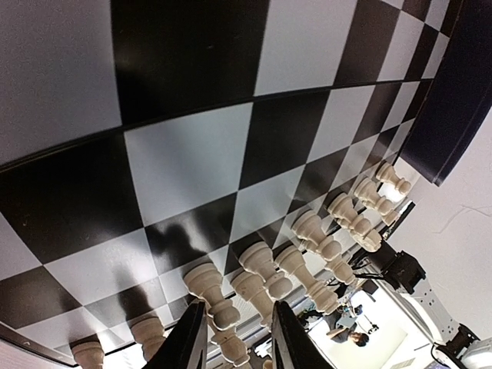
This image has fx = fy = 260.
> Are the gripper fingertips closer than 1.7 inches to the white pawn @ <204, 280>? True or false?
True.
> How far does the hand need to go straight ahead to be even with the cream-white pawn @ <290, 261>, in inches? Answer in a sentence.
The along-axis distance from the fingertips to the cream-white pawn @ <290, 261> works out to 2.1 inches.
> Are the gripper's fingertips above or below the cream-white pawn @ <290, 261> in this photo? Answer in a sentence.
The gripper's fingertips appear below the cream-white pawn @ <290, 261> in the photo.
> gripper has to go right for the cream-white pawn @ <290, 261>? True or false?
True.
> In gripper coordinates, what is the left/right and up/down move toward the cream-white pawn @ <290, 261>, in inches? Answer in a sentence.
Aligning the claw with the cream-white pawn @ <290, 261> in the tool frame takes 1.3 inches to the right and 0.8 inches down.
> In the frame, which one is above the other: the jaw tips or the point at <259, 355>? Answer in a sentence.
The jaw tips appear above the point at <259, 355> in the frame.
